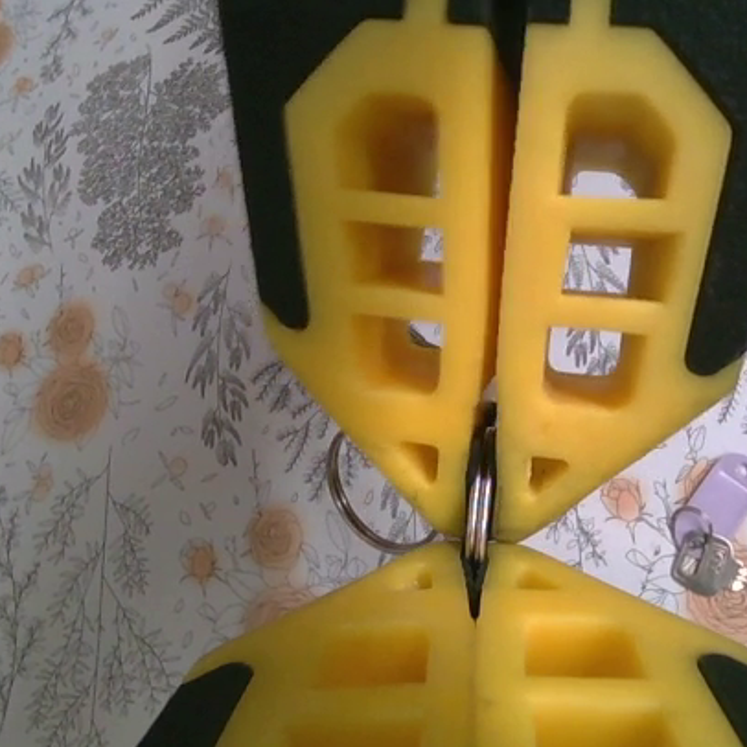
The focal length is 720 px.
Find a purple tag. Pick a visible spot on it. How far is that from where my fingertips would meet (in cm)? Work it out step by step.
Where the fingertips would meet: at (474, 579), depth ≈ 9.4 cm
Purple tag: at (722, 501), depth ≈ 30.3 cm
Forward = object depth − fingertip depth = 30.3 − 9.4 = 20.9 cm
Right of the fingertips ≈ 10.9 cm
Down from the fingertips ≈ 4.4 cm
Straight-line distance = √(forward² + right² + down²) = √(20.9² + 10.9² + 4.4²) = 24.0 cm
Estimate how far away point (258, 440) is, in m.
0.354
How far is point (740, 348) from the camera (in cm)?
7.3
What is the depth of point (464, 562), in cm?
8.4
